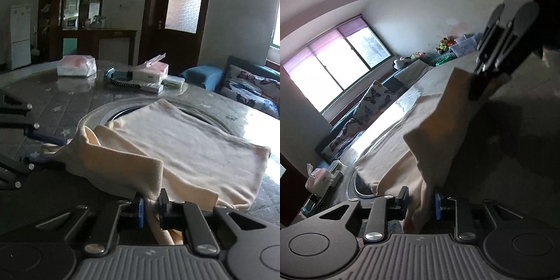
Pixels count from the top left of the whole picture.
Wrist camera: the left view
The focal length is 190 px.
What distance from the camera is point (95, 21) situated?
2.435 meters

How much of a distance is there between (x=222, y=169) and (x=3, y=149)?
374 mm

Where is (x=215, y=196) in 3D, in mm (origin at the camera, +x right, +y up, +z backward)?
(81, -61, -187)

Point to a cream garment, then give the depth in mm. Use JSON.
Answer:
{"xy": [183, 146], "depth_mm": 327}

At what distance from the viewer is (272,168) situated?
291 mm

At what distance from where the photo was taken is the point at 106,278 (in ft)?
0.144

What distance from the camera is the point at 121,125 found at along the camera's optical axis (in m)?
0.363

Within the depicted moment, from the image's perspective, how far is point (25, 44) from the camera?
323.9 centimetres

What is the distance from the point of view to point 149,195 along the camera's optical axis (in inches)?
5.64

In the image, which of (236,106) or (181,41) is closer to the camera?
(236,106)

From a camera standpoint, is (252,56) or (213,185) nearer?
(213,185)

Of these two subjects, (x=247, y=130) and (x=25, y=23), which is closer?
(x=247, y=130)

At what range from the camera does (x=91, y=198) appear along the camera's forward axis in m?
0.216

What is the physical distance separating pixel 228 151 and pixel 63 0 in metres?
4.838

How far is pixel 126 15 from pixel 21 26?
2.479m

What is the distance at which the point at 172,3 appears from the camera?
2.205 m

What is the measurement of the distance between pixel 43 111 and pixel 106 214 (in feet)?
1.250

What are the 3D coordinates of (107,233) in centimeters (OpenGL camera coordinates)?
(-1.3, -3.6, -6.7)
